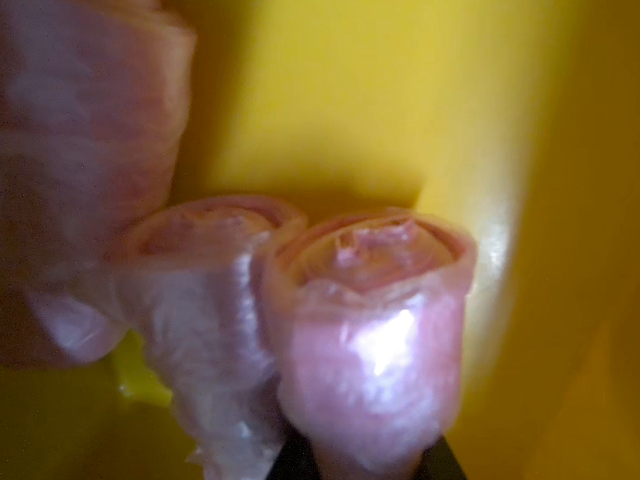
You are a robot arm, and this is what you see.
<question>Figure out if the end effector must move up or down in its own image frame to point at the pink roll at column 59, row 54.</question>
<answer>up</answer>
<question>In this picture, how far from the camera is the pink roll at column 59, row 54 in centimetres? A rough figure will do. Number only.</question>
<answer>6</answer>
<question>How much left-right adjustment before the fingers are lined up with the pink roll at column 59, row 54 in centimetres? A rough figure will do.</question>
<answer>left by 6</answer>
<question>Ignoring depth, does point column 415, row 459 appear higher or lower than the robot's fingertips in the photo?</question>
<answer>lower</answer>
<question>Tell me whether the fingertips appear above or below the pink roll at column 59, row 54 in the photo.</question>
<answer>below</answer>
